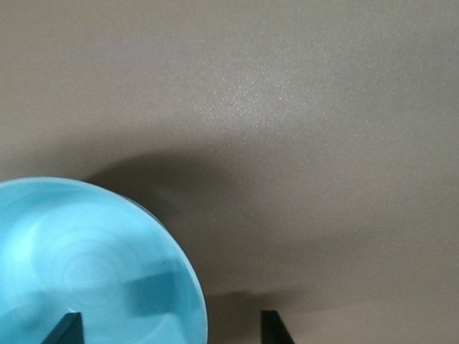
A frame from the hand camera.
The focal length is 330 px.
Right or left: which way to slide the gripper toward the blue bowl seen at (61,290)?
Left
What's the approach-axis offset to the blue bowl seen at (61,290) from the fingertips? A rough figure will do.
0.01 m
